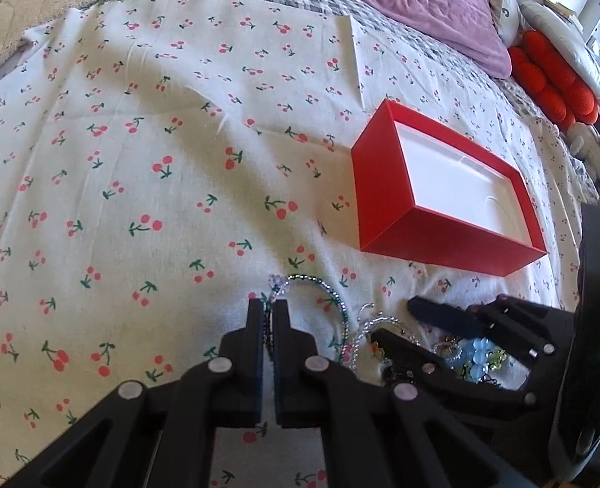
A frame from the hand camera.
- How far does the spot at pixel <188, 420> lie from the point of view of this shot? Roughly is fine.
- 54 mm.
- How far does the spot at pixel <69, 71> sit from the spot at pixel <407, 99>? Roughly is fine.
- 358 mm.
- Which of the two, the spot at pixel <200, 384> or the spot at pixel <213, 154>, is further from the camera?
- The spot at pixel <213, 154>.
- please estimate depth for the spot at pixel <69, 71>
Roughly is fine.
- 171 mm.
